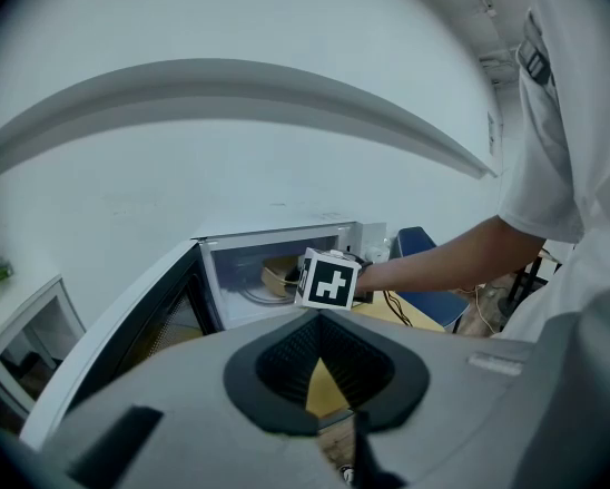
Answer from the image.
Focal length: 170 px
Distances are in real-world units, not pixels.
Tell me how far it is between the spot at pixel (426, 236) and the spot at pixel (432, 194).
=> 0.355 m
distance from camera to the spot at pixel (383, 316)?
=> 0.439 m
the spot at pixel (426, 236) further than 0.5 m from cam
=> yes
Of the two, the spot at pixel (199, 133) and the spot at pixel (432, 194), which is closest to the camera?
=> the spot at pixel (199, 133)
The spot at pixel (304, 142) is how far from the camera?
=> 0.653 m
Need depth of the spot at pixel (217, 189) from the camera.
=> 0.599 m
